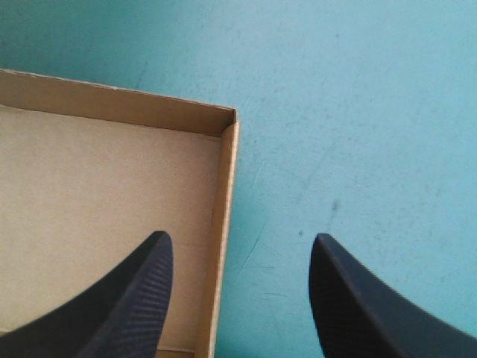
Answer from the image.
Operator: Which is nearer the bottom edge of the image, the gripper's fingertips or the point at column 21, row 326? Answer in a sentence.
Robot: The point at column 21, row 326 is closer to the bottom edge than the gripper's fingertips.
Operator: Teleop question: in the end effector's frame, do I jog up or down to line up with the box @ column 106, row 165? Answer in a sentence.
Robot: Move down.
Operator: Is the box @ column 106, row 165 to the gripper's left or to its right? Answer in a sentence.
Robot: The answer is left.
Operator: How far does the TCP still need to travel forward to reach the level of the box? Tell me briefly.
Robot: Looks like 17.3 cm.
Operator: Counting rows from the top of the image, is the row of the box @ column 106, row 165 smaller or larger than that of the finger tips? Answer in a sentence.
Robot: The row number is smaller for the box @ column 106, row 165.
